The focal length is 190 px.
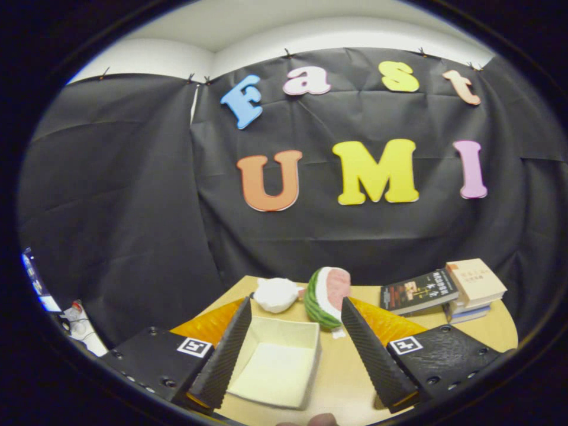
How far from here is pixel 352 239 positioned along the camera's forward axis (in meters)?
0.79

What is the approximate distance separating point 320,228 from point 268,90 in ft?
2.84

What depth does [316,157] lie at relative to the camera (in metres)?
0.80

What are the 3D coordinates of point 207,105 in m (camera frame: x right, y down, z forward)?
(-0.490, -0.764, 0.925)

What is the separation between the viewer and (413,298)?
439 millimetres

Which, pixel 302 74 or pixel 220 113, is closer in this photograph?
pixel 302 74

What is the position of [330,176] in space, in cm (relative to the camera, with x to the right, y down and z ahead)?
(19.8, -18.1, 79.4)

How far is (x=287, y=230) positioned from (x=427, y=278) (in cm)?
64.9

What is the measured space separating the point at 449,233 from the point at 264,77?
1314mm

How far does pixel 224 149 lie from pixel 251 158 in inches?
7.19

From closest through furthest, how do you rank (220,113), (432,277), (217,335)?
(217,335), (432,277), (220,113)

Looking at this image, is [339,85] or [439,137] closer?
[439,137]

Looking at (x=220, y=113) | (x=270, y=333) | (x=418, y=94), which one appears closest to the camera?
(x=270, y=333)

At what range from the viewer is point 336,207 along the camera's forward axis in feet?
2.64

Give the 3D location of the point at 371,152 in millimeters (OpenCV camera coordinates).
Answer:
(365, -298, 708)

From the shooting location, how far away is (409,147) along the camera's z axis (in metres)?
0.64

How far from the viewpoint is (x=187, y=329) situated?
8.1 cm

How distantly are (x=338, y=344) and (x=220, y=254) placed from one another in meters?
0.83

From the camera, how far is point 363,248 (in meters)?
0.78

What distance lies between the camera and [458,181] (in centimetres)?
56.1

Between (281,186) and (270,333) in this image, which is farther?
(281,186)

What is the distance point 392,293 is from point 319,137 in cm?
78.5

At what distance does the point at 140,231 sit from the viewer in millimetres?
742
